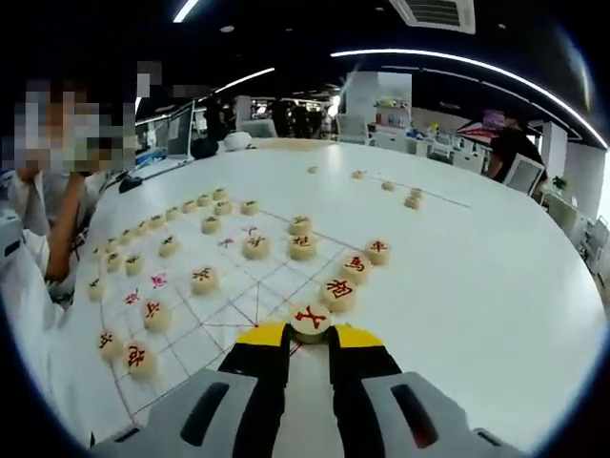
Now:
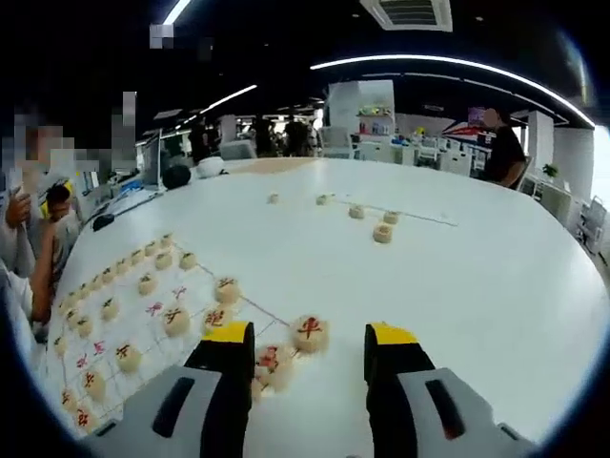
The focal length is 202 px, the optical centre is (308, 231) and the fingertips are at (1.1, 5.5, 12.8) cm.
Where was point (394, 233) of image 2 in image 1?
[421, 205]
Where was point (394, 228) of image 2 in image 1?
[420, 201]
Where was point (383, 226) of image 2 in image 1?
[413, 197]
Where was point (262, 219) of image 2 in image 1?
[297, 188]
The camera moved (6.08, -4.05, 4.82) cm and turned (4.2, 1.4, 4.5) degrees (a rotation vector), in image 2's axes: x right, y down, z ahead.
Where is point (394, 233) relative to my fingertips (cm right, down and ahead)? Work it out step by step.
Match in image 1: (421, 205)
Lens distortion: too large to triangulate
Depth ~ 26.6 cm
Right of the camera ~ 12.1 cm
Down from the camera ~ 0.3 cm
From the fingertips = (right, down, depth) - fingertips = (12.1, 0.3, 26.6) - (1.1, 5.5, 12.8) = (11.0, -5.2, 13.8) cm
Would closing now pinch that exact spot? no
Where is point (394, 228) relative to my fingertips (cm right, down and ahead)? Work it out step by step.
Match in image 1: (420, 201)
Lens distortion: too large to triangulate
Depth ~ 27.9 cm
Right of the camera ~ 12.6 cm
Down from the camera ~ -0.4 cm
From the fingertips = (right, down, depth) - fingertips = (12.6, -0.4, 27.9) - (1.1, 5.5, 12.8) = (11.5, -5.9, 15.1) cm
Would closing now pinch that exact spot? no
